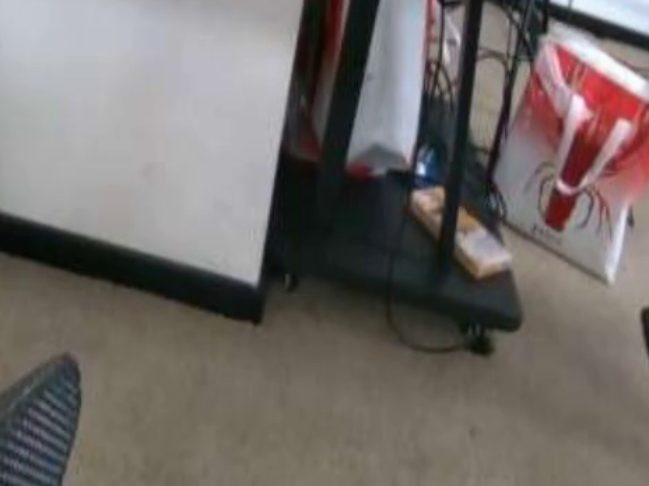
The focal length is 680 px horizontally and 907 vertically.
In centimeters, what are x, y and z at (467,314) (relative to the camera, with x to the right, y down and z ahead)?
(22.7, 8.8, 107.7)

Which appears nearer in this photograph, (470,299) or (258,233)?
(258,233)

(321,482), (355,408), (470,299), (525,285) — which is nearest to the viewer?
(321,482)

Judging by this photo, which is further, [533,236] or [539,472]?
[533,236]

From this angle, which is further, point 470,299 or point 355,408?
point 470,299

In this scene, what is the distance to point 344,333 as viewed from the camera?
41.69 inches

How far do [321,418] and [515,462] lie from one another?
28.2 cm

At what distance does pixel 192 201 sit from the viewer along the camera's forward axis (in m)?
0.948

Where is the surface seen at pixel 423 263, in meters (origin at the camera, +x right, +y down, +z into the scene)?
(0.162, 0.028, 1.118)

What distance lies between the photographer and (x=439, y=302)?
1.071 m

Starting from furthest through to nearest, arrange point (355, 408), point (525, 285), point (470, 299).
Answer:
point (525, 285) → point (470, 299) → point (355, 408)

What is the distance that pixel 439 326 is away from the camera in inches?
44.93

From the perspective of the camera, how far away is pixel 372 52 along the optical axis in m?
1.079

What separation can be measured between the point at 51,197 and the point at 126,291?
145mm

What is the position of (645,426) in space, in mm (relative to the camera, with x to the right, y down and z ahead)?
(519, 225, 1103)

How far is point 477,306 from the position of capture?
107.4 cm

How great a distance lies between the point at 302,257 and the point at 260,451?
0.276 m

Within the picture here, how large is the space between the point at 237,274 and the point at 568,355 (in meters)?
0.592

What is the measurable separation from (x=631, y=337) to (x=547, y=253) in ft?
0.713

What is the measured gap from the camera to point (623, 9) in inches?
117.66

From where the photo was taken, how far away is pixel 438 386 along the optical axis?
1033 mm

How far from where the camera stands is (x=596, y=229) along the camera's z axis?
54.30 inches

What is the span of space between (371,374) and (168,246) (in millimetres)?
328
